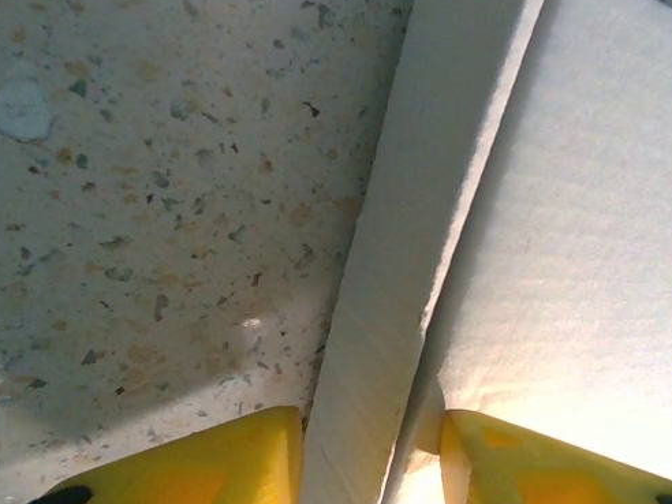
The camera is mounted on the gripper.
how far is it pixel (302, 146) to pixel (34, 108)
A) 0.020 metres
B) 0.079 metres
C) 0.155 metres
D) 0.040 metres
D

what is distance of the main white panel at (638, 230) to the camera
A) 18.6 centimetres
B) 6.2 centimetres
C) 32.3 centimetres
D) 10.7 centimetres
D

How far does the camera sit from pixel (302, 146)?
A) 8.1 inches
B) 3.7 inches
B

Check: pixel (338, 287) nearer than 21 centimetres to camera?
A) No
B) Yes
B

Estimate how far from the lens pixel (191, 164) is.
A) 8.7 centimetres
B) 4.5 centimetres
A

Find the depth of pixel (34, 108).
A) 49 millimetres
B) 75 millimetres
B

